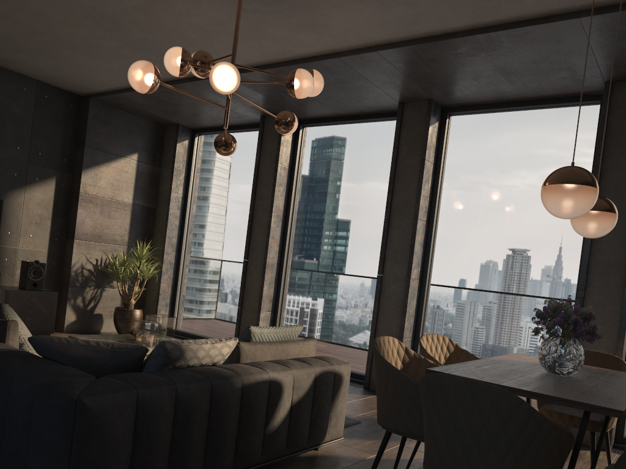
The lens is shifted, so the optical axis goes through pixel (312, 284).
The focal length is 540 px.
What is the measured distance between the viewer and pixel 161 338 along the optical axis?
486 cm

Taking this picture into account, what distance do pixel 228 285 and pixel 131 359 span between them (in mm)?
4783

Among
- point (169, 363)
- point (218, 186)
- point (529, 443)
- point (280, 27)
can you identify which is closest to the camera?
point (529, 443)

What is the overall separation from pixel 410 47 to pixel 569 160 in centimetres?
183

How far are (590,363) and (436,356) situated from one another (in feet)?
3.67

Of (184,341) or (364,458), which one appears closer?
(184,341)

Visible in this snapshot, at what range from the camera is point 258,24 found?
4304mm

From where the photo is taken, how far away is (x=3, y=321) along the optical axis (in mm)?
2841

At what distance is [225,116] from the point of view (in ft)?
12.2

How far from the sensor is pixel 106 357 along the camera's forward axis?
2500mm

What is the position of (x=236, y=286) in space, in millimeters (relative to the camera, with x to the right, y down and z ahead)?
(-1023, 29, 7201)

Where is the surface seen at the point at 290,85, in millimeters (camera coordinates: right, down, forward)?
(-146, -1305, 3541)

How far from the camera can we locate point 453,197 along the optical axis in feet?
18.1

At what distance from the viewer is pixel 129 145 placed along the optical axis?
7.38 meters

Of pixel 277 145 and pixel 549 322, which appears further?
pixel 277 145

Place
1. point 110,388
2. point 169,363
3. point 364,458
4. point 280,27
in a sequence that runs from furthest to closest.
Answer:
point 280,27 → point 364,458 → point 169,363 → point 110,388

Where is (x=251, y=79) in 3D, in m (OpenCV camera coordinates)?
(-0.62, -2.07, 5.46)

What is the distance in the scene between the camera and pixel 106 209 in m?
7.20

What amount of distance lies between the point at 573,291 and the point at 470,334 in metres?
1.02

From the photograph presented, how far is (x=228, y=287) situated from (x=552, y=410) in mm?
4763

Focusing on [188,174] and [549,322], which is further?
[188,174]

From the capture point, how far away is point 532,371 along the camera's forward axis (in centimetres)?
273

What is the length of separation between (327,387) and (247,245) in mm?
3710
